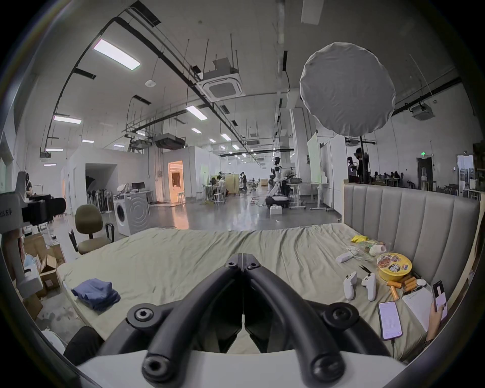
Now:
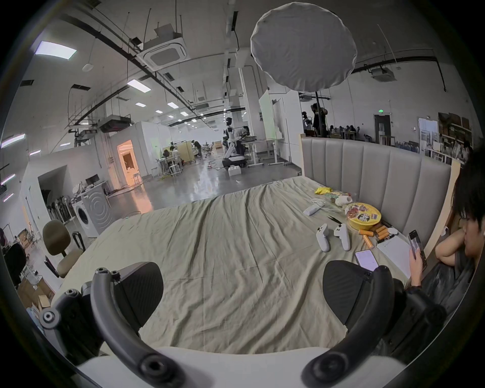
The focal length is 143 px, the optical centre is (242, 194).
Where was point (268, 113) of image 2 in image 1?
[315, 156]
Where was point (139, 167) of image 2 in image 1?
[185, 188]
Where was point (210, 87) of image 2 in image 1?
[262, 125]
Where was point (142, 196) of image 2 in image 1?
[182, 215]
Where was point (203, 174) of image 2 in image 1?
[245, 208]
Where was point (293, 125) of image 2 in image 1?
[338, 170]
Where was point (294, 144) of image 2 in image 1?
[337, 190]
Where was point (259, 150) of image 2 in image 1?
[303, 193]
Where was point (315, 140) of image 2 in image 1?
[357, 186]
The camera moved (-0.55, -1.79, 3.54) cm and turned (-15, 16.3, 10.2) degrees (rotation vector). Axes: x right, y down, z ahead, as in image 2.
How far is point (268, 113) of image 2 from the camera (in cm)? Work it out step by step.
Match in image 1: (315, 156)
Lens distortion: too large to triangulate
Estimated depth ≈ 370.8 cm
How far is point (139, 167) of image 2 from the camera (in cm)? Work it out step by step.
Match in image 1: (185, 188)
Lens distortion: too large to triangulate
Estimated depth ≈ 588.3 cm
